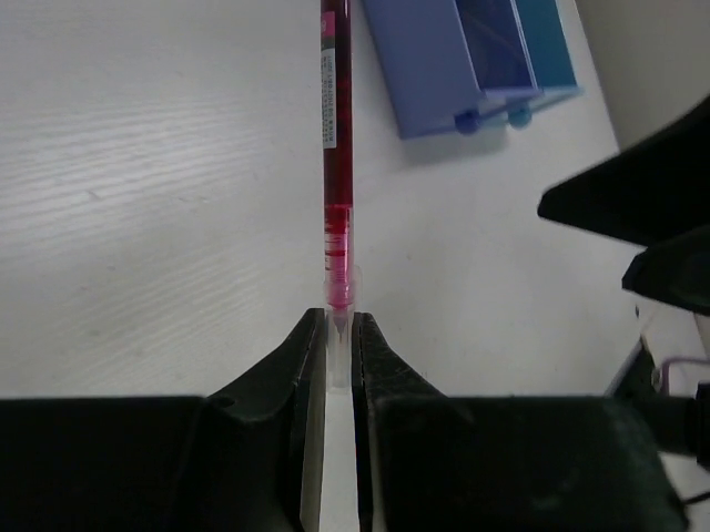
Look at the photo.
Operator: I want to know how far the spot at pixel (114, 263) is from the camera. (Unit: inches) Number only.
Robot: 7.6
Operator: Please tell me the depth of the spot at pixel (152, 449) as seen from the camera. (Unit: inches) Number only.
Robot: 1.2
Operator: Give the depth of the spot at pixel (286, 285) relative to the camera. (Unit: inches) Number only.
Robot: 9.7
Operator: distance camera the spot at pixel (424, 331)
(Unit: inches) Number only.
Robot: 12.1
Operator: What's the range from the camera to the spot at pixel (468, 223) (inches)? Number only.
Robot: 13.9
Operator: Need depth of the spot at pixel (442, 113) from the camera. (Unit: inches) Number only.
Robot: 11.3
